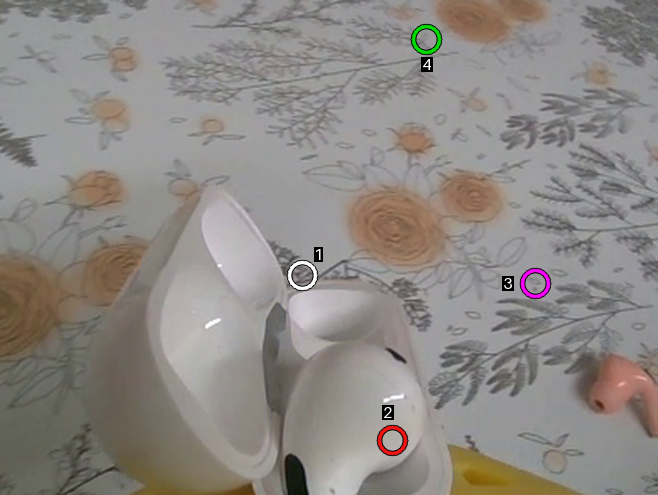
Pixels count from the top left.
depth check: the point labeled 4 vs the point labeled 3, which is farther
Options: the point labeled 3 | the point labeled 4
the point labeled 4

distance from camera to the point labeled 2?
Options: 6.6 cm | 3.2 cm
6.6 cm

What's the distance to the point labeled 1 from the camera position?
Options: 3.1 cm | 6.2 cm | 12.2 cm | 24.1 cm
24.1 cm

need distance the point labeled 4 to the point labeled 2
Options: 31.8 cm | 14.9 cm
31.8 cm

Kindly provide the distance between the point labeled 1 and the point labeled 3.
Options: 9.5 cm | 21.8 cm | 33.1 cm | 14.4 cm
9.5 cm

